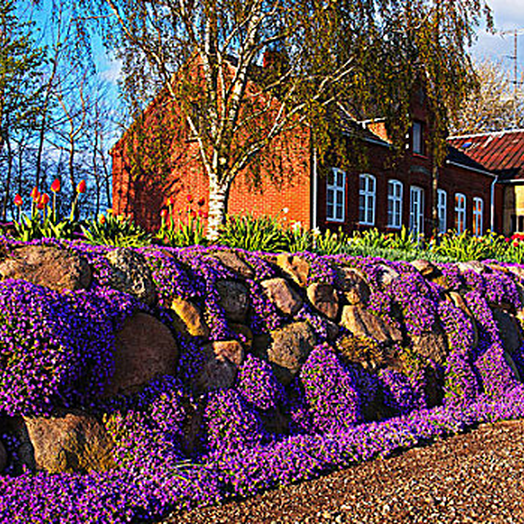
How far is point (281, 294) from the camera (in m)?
4.988
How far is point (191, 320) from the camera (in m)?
4.332
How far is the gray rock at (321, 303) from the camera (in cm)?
534.8
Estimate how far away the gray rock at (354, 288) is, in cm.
568.0
